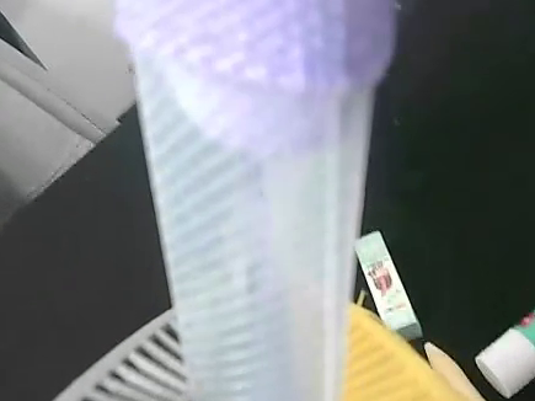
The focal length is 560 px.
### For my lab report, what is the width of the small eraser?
1.7 cm

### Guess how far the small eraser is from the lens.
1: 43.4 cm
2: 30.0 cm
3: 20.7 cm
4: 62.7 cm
2

